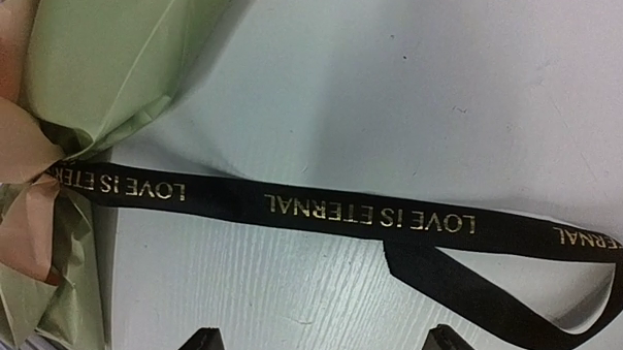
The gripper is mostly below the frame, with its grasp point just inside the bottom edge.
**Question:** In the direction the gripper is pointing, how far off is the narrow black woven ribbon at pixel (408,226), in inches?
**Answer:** 3.4 in

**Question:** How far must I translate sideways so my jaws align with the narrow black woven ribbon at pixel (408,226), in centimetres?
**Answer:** right 4.3 cm

